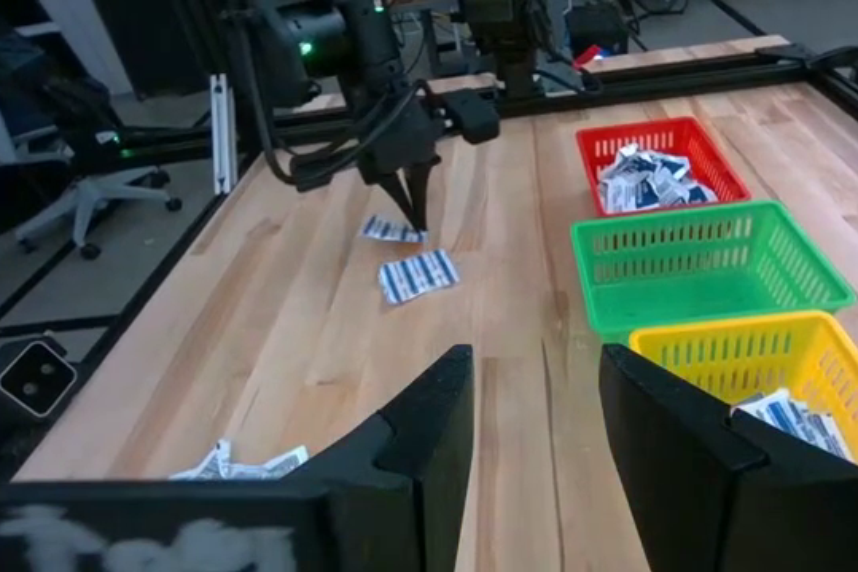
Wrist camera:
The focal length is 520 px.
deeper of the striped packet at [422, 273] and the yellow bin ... The striped packet.
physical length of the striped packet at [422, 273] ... 63 millimetres.
